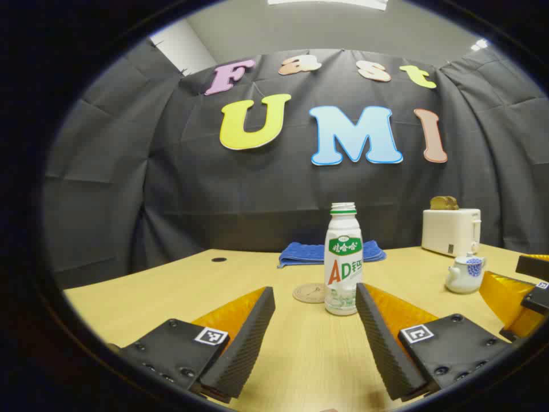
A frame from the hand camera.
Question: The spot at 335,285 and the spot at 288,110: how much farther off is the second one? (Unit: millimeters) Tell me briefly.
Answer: Close to 500 mm.

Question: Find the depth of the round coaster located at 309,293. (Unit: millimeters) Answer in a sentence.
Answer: The depth is 353 mm.

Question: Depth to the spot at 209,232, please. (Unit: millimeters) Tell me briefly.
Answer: Roughly 822 mm.

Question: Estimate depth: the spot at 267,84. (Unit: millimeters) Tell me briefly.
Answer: Maybe 793 mm.

